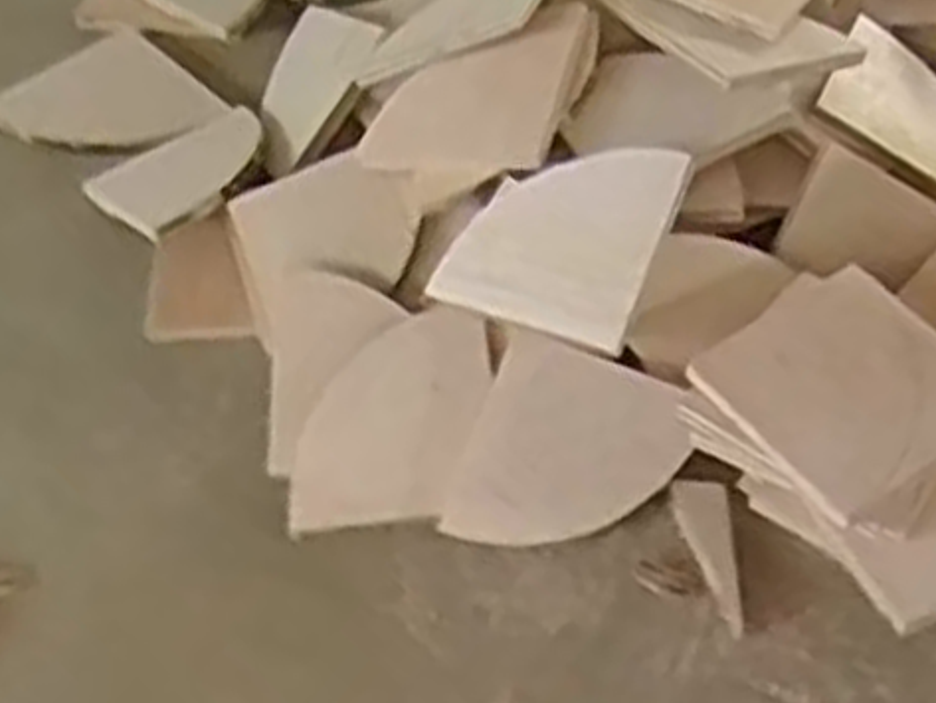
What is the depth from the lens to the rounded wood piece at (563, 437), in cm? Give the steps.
Edge pixels: (565, 343), (485, 544)
True size across the line of sight ≈ 9.9 cm
Apparent size = sqrt((565 - 485)^2 + (544 - 343)^2) = 216 px
Focal length ≈ 1580 px
Distance = focal length * true size / apparent size = 1580 * 9.9 / 216 = 72.4 cm
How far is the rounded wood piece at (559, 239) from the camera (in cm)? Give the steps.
Edge pixels: (651, 147), (582, 346)
True size across the line of sight ≈ 9.8 cm
Apparent size = sqrt((651 - 582)^2 + (346 - 147)^2) = 211 px
Distance = focal length * true size / apparent size = 1580 * 9.8 / 211 = 73.4 cm
